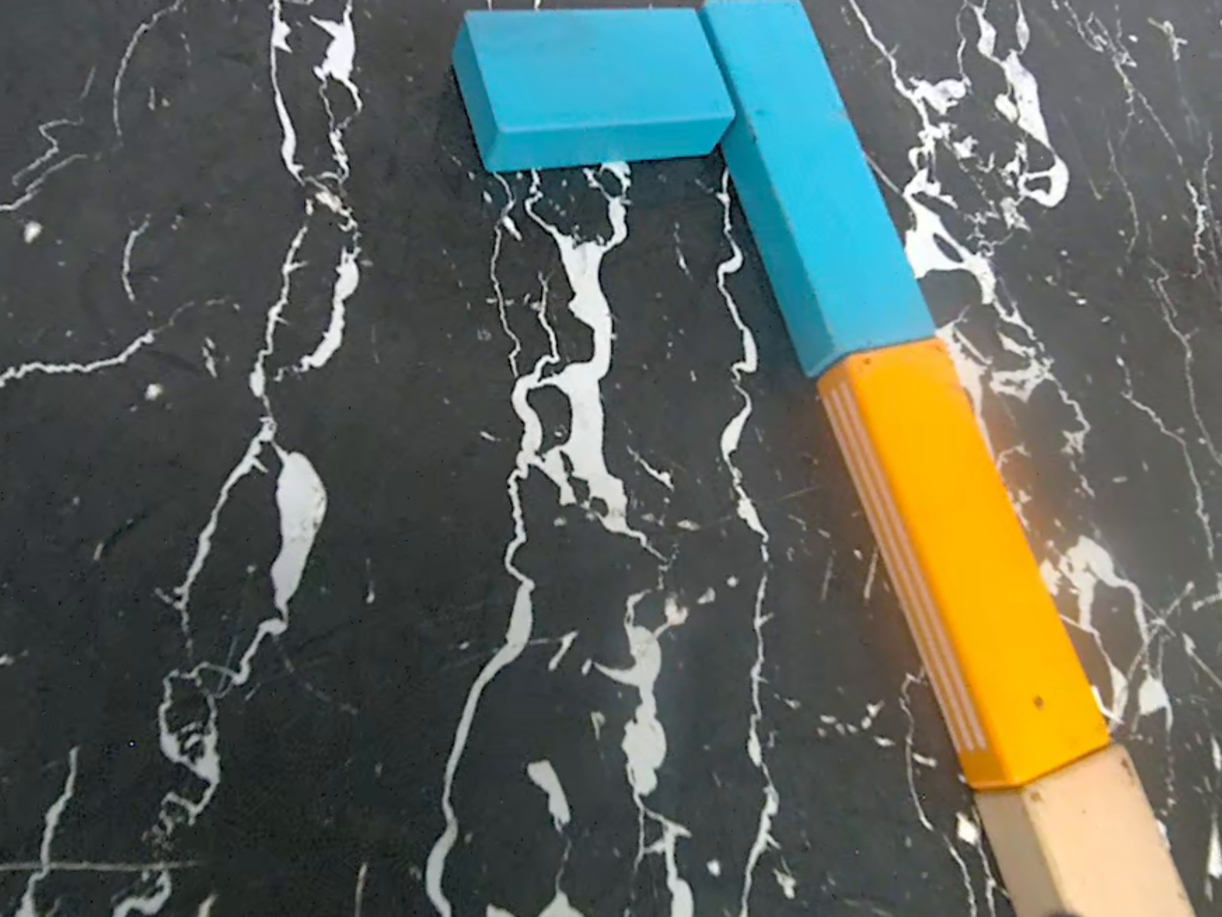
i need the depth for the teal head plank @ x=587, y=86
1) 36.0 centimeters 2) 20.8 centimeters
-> 2
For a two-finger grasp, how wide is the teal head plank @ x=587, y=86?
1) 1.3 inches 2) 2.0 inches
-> 1
